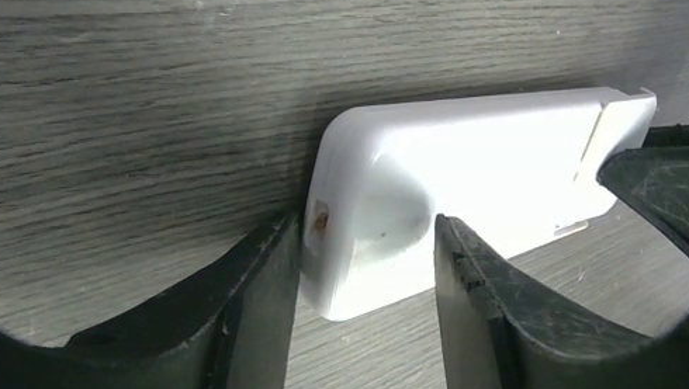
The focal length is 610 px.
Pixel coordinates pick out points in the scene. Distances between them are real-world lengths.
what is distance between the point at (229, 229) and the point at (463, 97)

7.6 cm

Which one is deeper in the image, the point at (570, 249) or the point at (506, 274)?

The point at (570, 249)

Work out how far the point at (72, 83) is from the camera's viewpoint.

10.6 cm

